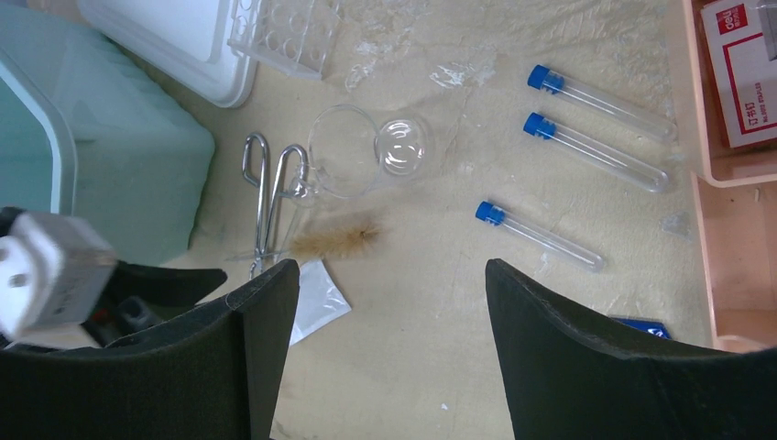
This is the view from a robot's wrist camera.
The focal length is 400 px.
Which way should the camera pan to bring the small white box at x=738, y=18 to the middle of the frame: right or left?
Right.
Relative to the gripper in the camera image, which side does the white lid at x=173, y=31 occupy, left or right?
Left.
